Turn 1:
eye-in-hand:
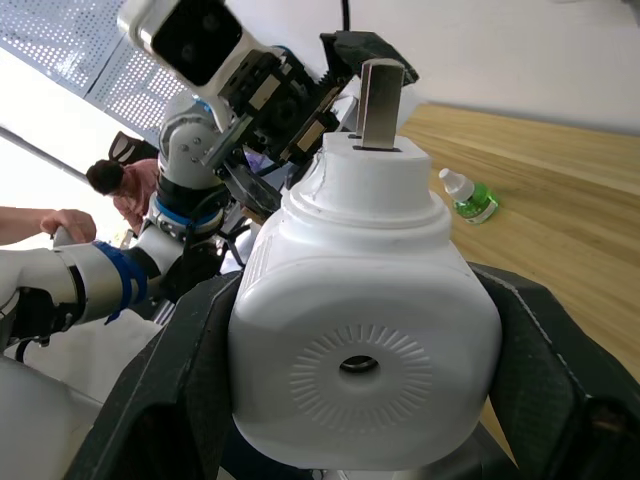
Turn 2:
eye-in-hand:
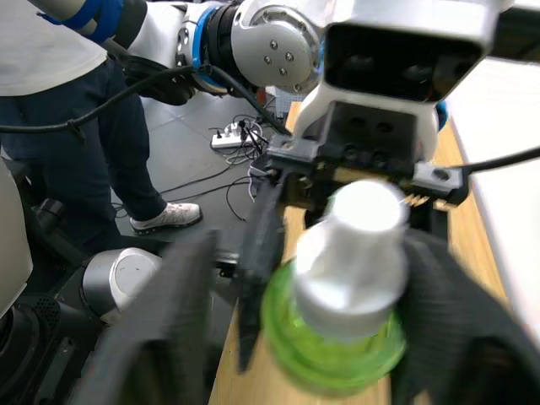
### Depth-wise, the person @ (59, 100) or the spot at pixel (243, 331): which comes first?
It's the spot at pixel (243, 331).

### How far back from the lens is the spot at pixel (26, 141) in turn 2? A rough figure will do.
Close to 60 centimetres.

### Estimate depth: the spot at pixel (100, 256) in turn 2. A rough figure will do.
The depth is 39 centimetres.

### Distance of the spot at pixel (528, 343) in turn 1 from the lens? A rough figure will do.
That's 7 centimetres.

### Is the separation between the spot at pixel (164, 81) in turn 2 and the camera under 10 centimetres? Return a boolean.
False

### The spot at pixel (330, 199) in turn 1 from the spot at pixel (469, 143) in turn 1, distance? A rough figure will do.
51 centimetres or so.

